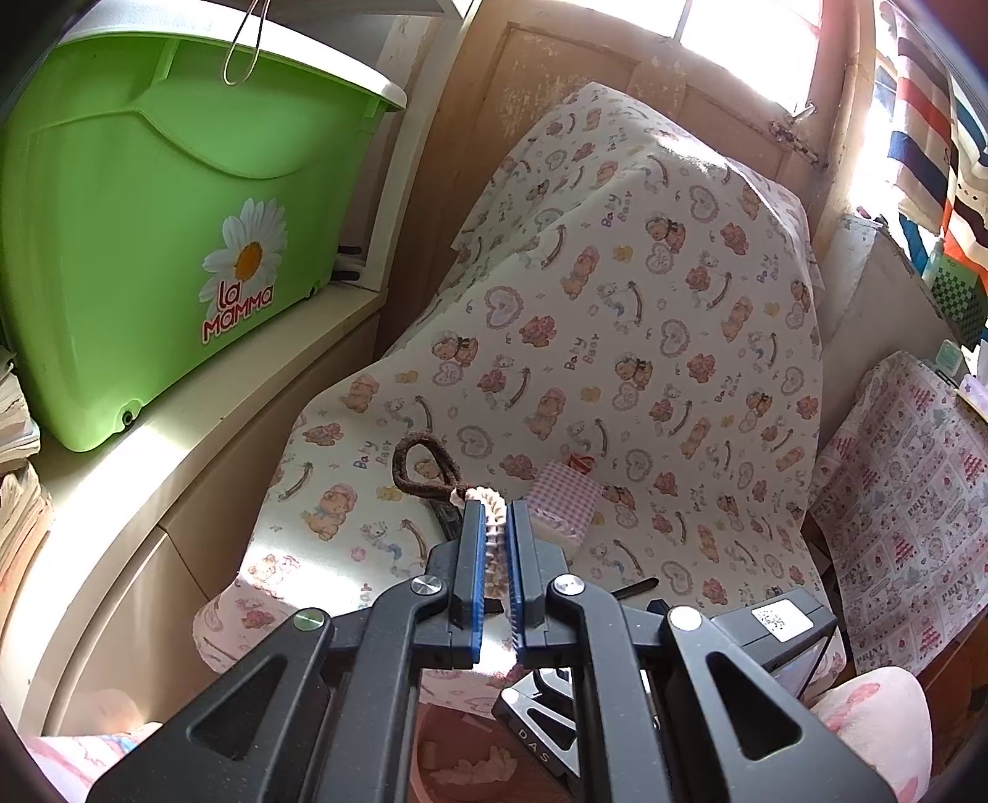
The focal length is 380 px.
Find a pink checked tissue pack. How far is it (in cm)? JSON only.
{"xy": [564, 497], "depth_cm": 26.9}
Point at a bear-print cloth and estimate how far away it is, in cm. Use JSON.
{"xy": [622, 311], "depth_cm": 31.2}
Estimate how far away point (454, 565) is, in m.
0.09
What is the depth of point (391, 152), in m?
0.38
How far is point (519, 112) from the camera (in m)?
0.48
